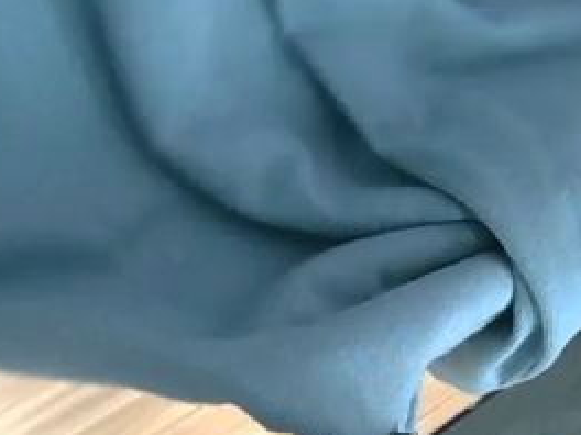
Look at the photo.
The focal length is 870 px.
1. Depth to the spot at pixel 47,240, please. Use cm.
Approx. 18.7cm
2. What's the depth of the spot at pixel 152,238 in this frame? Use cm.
Approx. 19.1cm
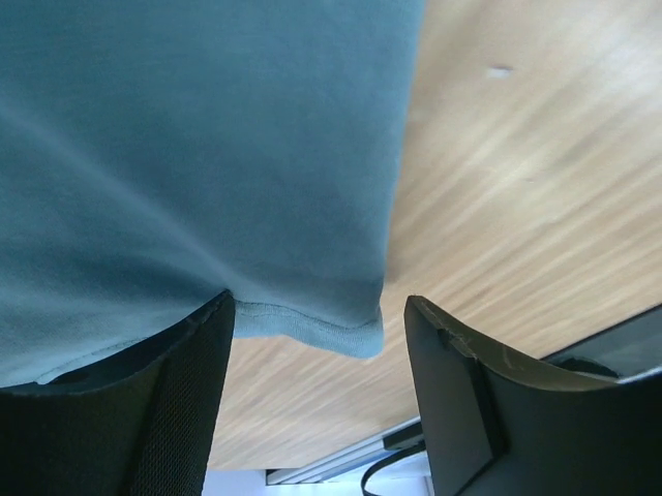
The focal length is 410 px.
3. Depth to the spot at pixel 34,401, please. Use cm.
Approx. 4.6cm
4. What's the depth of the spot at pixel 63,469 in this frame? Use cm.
Approx. 5.5cm
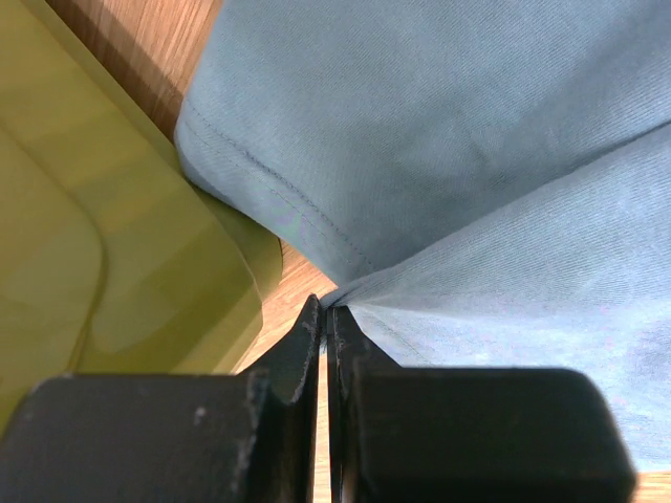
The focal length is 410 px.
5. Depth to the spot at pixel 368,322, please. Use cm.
Approx. 17.1cm
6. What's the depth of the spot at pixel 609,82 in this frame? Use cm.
Approx. 9.9cm
